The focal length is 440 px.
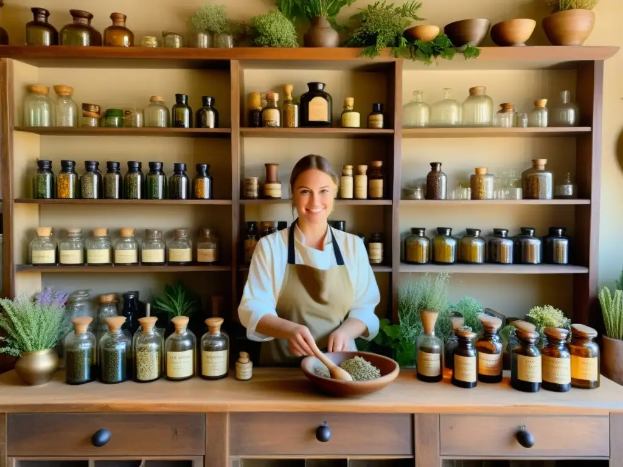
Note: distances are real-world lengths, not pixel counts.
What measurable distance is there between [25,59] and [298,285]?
64.1 inches

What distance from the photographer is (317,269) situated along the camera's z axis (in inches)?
67.3

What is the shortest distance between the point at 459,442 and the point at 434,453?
0.29ft

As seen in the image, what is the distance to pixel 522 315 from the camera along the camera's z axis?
7.48 ft

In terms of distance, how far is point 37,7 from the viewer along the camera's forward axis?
2.08 m

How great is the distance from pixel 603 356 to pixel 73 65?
276 cm

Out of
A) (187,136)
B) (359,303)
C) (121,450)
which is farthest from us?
(187,136)

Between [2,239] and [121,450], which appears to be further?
[2,239]

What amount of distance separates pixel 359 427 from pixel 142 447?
730 millimetres

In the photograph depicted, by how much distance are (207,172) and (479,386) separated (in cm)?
146

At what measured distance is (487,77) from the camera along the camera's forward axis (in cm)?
221

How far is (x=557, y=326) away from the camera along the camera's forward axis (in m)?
1.74

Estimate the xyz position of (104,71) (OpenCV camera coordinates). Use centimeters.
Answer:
(-104, -82, 220)

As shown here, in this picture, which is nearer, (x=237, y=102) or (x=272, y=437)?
(x=272, y=437)

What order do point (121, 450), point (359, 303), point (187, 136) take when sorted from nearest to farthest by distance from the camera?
1. point (121, 450)
2. point (359, 303)
3. point (187, 136)

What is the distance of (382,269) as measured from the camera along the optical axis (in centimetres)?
200

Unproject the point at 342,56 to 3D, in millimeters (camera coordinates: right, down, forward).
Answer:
(140, -791, 1952)

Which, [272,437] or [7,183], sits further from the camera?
[7,183]

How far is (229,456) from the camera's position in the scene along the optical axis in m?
1.47

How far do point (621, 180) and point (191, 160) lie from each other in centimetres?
217

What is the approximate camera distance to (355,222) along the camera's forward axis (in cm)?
225

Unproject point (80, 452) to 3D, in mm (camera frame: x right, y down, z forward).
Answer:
(-772, 731, 1458)

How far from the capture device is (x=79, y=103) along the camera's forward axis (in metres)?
2.20
